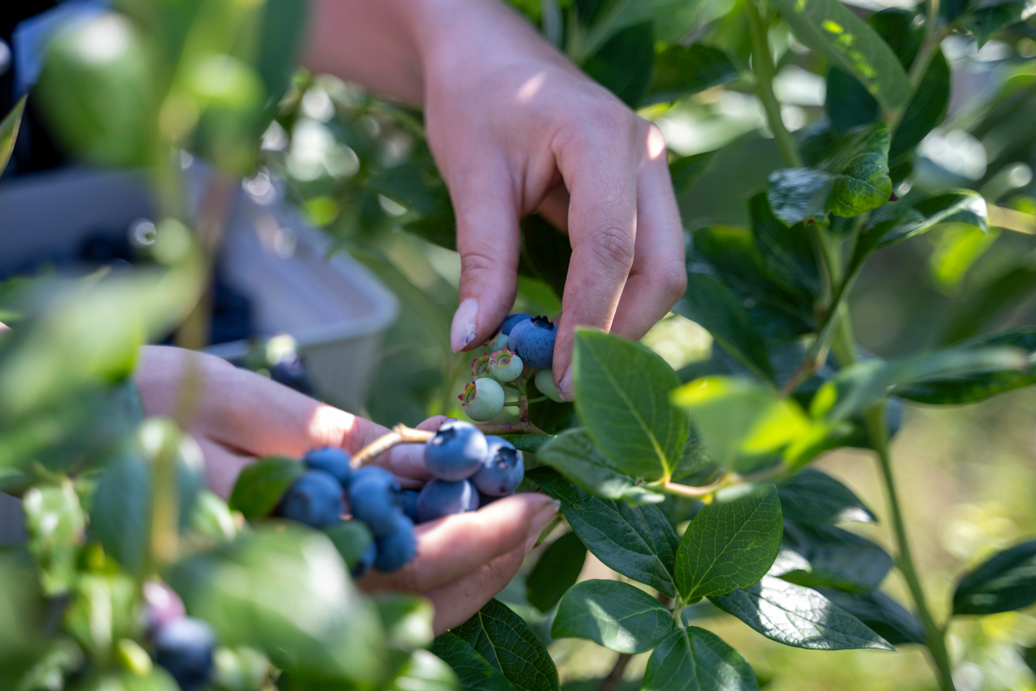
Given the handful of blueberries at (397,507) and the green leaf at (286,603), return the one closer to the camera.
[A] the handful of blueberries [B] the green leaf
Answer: B
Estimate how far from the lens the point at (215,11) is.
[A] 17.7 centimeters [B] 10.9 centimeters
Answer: A
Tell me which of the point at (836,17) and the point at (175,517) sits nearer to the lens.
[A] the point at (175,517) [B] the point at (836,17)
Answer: A
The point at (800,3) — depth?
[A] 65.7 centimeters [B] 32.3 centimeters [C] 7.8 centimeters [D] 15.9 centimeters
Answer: B
